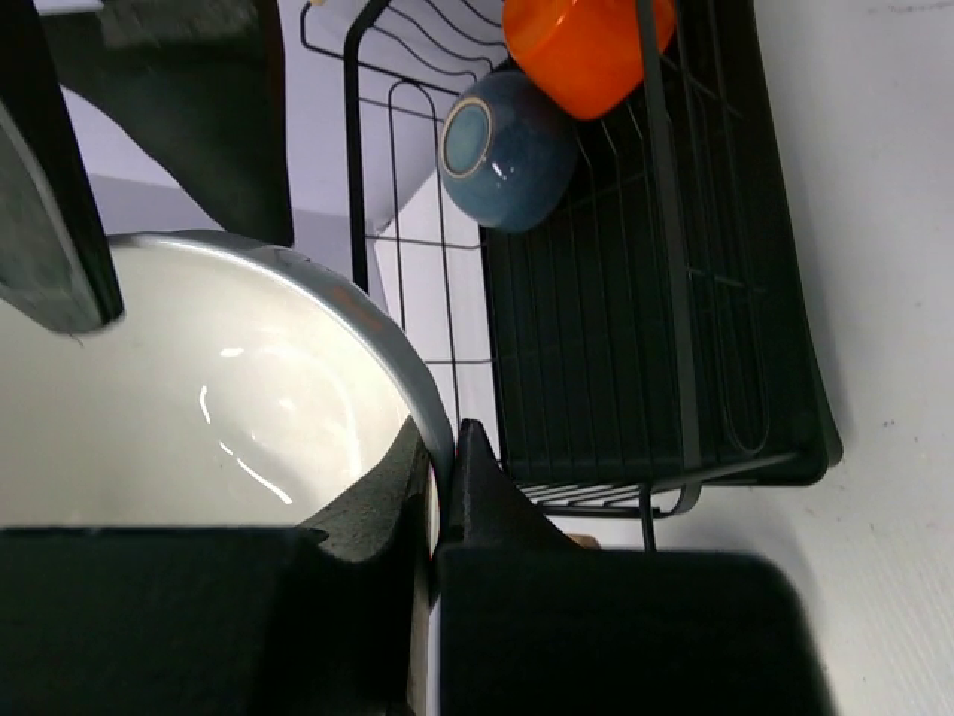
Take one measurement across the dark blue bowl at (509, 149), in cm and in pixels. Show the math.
Physical size ≈ 12.0 cm
Edges: (454, 107), (556, 201)
Size in the image = sqrt((556 - 454)^2 + (201 - 107)^2) = 139 px
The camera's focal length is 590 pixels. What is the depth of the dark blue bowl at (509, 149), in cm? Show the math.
Distance = focal length * physical size / size in the image = 590 * 12.0 / 139 = 50.9 cm
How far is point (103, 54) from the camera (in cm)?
17.7
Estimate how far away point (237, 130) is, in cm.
18.3
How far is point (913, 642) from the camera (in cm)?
35.3
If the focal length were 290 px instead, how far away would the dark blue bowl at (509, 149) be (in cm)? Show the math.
Distance = focal length * physical size / size in the image = 290 * 12.0 / 139 = 25.0 cm
